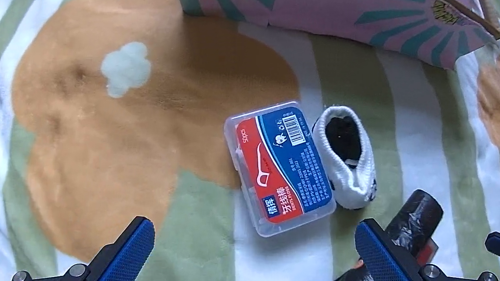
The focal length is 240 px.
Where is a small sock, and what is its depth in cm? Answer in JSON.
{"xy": [349, 162], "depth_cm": 14.4}
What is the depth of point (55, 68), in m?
0.155
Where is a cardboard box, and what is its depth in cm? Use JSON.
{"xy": [319, 1], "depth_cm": 16.4}
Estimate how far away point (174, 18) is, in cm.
18.8
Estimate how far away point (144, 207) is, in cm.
14.5
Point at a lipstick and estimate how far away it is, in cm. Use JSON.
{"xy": [429, 251], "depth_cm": 15.1}
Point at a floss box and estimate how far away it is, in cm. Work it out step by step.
Location: (280, 180)
Endpoints: (261, 109), (298, 226)
Span in the image = sqrt((298 - 261)^2 + (226 - 109)^2) = 123 px
Physical span ≈ 7.7 cm
Depth = focal length * physical span / span in the image = 240 * 7.7 / 123 = 15.0 cm
